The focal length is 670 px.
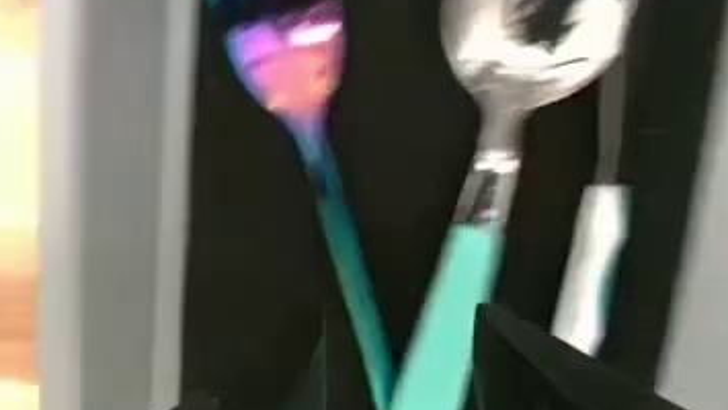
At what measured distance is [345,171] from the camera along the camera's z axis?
0.529ft

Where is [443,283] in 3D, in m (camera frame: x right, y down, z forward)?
(0.019, 0.019, 0.161)

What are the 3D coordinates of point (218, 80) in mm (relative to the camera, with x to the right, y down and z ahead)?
(-34, -29, 156)

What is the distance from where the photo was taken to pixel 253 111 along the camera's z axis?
157 mm

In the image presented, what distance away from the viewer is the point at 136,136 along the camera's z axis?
15.5 cm

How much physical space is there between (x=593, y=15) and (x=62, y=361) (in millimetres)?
145

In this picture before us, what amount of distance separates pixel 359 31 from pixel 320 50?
1.0 cm

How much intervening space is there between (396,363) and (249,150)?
0.07 metres

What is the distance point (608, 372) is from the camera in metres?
0.08

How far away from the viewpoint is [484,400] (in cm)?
9.8

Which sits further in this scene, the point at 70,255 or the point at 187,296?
the point at 187,296

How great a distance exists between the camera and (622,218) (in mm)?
164

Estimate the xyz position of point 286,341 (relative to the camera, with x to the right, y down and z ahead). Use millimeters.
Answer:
(-11, 19, 90)

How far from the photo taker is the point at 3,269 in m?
0.17

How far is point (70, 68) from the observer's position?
140 millimetres

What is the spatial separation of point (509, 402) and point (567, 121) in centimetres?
9.0

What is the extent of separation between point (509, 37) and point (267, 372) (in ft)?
0.32

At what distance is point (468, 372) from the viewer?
16.4cm

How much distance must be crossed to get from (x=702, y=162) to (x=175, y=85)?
130 mm
